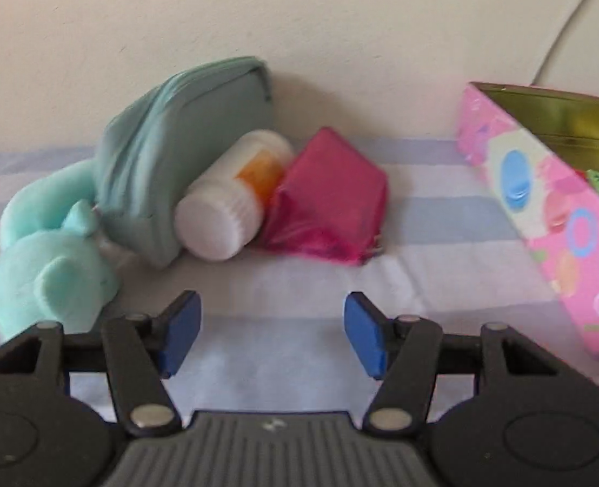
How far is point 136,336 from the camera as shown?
0.09 metres

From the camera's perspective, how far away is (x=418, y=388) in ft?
0.24

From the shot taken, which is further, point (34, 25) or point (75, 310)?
point (34, 25)

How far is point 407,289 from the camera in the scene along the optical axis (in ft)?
0.76

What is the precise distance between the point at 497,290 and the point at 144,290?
0.21 metres

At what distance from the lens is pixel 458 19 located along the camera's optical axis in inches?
13.05

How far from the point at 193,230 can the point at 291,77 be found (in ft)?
0.68

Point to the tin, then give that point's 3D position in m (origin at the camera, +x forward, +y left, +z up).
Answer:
(545, 204), at (0.234, -0.165, 0.022)

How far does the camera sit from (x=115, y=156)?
19.2 cm

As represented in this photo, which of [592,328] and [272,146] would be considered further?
[272,146]

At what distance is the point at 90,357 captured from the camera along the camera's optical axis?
0.296ft

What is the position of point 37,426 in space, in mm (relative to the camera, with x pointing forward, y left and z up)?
(52, 43, -32)

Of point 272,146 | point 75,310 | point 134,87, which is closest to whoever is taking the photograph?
point 75,310

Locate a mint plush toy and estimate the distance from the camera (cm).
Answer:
[48, 274], 15.2 cm

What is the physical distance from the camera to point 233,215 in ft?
0.73

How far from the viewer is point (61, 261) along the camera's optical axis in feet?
0.52

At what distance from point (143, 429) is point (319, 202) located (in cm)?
19.3

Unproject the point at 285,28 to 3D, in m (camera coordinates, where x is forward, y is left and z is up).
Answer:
(0.334, 0.011, 0.196)
